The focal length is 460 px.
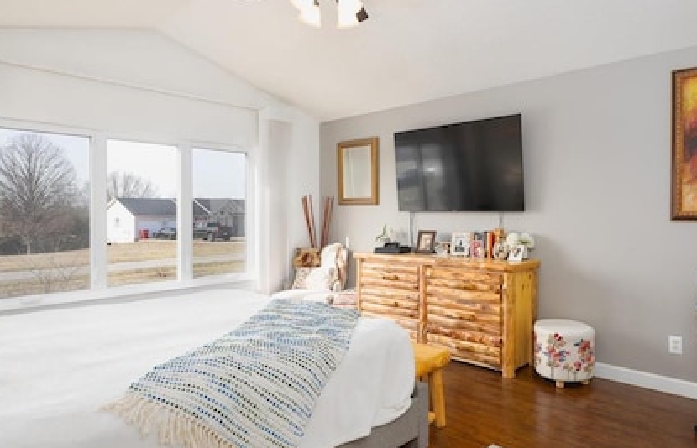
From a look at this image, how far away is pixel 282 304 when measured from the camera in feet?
8.87

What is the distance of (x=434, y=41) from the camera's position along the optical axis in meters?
3.54

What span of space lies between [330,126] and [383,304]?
2.34 meters

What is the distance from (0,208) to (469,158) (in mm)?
3736

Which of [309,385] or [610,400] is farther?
[610,400]

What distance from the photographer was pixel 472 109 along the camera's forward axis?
406cm

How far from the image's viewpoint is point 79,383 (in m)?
1.76

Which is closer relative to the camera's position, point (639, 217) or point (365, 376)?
point (365, 376)

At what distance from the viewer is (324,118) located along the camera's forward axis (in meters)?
5.52

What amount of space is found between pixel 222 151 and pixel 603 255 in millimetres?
3833

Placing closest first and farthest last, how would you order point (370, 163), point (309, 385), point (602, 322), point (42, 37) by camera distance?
1. point (309, 385)
2. point (602, 322)
3. point (42, 37)
4. point (370, 163)

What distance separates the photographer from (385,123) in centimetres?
487

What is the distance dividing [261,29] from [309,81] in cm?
84

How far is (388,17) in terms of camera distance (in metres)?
3.41

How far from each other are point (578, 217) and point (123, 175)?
3.97 metres

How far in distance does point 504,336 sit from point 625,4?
2425 millimetres

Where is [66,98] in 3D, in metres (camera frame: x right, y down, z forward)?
(-2.24, -1.02, 4.03)

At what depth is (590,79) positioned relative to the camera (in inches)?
129

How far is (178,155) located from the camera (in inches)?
186

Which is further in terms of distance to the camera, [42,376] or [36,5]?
[36,5]

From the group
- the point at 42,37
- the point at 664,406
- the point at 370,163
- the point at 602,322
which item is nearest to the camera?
the point at 664,406

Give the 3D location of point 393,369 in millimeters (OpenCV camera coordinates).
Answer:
(231, 699, 2185)

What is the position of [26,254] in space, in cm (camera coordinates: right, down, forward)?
(-250, 24, 399)
